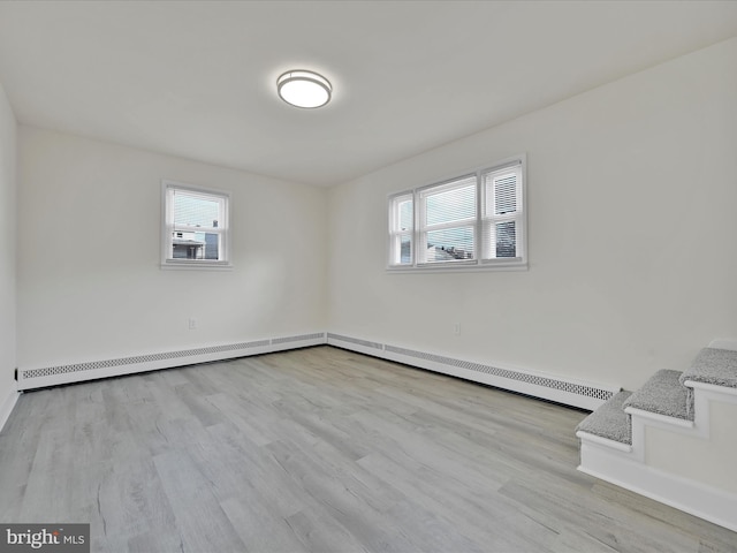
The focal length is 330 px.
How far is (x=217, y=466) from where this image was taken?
1.90 metres

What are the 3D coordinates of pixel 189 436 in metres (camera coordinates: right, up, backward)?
(-1.24, -1.11, -2.27)

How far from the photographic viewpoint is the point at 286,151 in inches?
157

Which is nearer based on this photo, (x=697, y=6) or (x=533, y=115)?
(x=697, y=6)

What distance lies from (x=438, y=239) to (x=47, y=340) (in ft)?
14.1

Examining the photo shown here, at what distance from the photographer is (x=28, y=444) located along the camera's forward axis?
7.08 ft

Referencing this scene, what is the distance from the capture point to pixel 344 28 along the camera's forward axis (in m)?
2.02

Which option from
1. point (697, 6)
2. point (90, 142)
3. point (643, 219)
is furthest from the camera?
point (90, 142)

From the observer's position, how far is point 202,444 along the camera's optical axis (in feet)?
7.08

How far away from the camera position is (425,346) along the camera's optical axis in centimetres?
396

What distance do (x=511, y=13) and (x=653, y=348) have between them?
245 cm

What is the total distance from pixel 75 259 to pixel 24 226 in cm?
49

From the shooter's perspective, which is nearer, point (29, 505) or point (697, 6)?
point (29, 505)

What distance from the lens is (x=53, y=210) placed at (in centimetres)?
338

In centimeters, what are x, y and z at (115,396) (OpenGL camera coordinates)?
(-235, -112, -304)

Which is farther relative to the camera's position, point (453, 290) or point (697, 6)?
point (453, 290)

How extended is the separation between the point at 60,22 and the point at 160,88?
0.68 metres

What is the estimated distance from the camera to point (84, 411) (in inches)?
106

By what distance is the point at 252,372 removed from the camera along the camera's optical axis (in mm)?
3828

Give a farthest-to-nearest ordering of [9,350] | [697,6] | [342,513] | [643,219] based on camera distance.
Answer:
1. [9,350]
2. [643,219]
3. [697,6]
4. [342,513]

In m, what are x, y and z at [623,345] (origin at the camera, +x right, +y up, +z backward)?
(1.96, -0.53, -2.51)

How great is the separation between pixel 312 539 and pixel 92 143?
4.39 m

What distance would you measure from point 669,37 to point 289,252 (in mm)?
4575
